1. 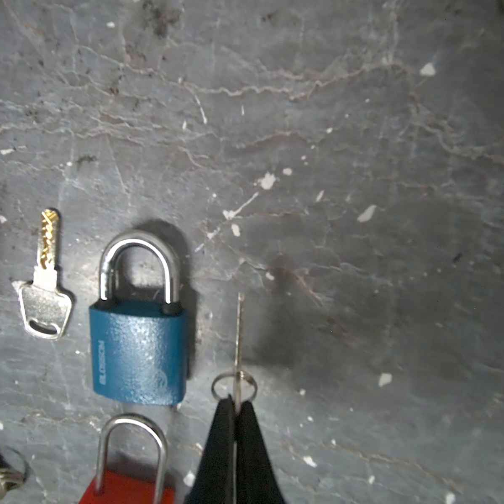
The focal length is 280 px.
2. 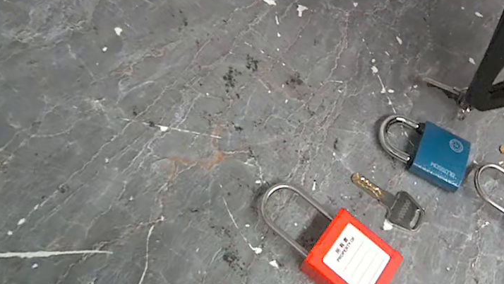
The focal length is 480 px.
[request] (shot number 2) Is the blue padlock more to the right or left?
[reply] Right
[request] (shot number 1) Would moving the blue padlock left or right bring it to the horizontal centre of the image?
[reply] Right
